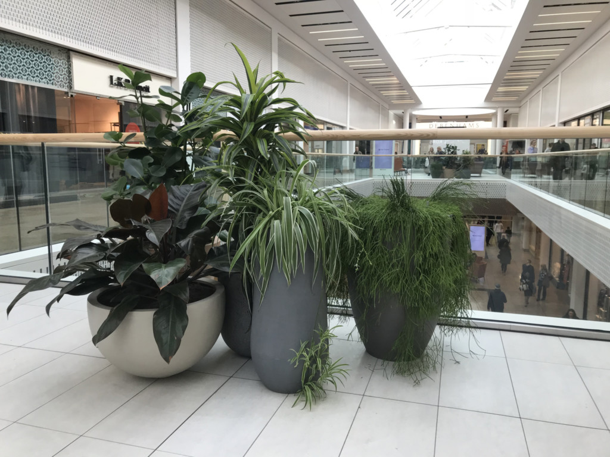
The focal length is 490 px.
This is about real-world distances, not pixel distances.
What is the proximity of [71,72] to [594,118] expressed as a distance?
460 inches

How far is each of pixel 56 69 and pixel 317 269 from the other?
5377mm

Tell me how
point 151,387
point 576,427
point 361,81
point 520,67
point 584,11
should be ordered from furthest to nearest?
point 361,81, point 520,67, point 584,11, point 151,387, point 576,427

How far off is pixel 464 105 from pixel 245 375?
27.9 meters

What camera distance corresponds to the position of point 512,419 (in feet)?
6.31

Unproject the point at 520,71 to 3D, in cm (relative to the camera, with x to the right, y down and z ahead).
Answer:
(790, -575, 1777)

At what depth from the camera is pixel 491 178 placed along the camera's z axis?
3094 millimetres

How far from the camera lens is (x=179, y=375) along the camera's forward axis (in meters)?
2.32

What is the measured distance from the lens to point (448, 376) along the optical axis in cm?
230

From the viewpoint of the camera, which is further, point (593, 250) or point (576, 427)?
point (593, 250)

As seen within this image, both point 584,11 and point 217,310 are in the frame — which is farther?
point 584,11

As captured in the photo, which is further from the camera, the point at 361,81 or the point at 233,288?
the point at 361,81

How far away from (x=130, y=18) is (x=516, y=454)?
7.04 metres

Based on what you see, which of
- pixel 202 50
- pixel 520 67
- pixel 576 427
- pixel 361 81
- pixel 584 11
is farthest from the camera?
pixel 361 81

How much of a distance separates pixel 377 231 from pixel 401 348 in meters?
0.57

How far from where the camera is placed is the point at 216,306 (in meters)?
2.25

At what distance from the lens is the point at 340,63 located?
1712 centimetres

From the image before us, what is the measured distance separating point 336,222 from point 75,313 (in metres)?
1.99

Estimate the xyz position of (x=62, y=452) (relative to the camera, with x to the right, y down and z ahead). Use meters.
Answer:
(-0.86, 0.79, 1.72)

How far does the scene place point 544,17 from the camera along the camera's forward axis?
11.2m

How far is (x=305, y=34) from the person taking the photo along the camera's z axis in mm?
13289

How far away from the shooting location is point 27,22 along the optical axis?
17.5 feet

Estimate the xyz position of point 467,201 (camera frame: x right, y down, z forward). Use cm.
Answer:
(86, -14, 257)
